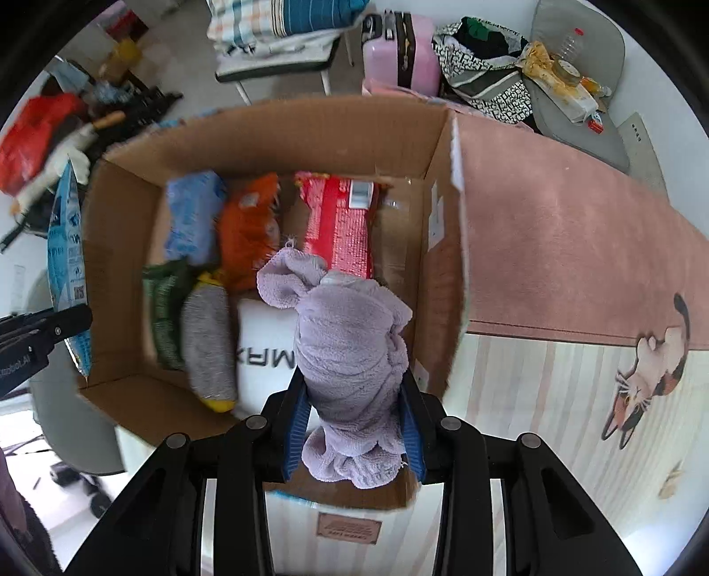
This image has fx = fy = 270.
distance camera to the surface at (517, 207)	8.6 inches
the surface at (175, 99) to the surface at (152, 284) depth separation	33.3 inches
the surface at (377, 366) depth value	4.1 inches
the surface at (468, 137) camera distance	8.9 inches
